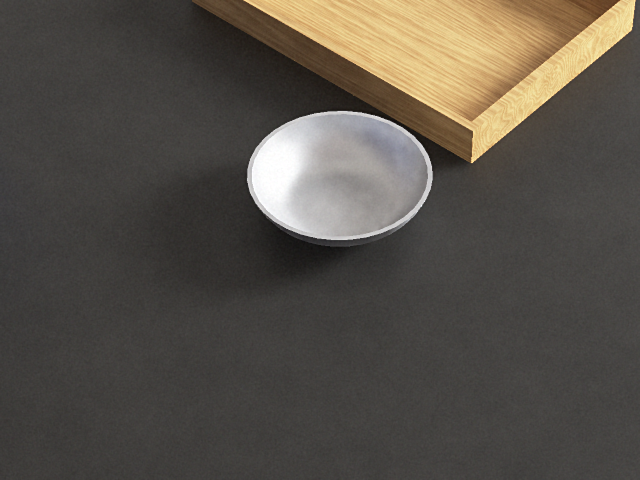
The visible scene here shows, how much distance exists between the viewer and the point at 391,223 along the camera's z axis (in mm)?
1374

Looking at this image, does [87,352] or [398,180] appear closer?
[87,352]

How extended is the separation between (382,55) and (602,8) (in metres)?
0.16

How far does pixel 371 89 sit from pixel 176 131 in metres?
0.13

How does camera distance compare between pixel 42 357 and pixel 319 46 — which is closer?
pixel 42 357

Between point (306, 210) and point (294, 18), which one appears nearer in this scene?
point (306, 210)

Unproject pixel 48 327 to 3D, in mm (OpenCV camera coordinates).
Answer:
(-167, 54, 1328)

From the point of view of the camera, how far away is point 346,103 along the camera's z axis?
1467 millimetres

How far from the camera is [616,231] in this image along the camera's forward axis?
1.38m

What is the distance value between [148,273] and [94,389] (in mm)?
99

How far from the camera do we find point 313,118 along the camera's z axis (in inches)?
55.69

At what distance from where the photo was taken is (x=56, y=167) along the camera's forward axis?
142.7cm

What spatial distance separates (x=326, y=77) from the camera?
58.41 inches

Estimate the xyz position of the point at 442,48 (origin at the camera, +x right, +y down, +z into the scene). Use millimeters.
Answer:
(85, -133, 1501)

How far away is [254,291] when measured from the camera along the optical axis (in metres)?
1.35

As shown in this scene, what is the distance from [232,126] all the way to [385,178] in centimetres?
11.7

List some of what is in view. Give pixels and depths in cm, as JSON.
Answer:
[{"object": "bowl", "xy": [339, 178], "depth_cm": 141.1}]

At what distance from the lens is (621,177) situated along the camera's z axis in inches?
55.66
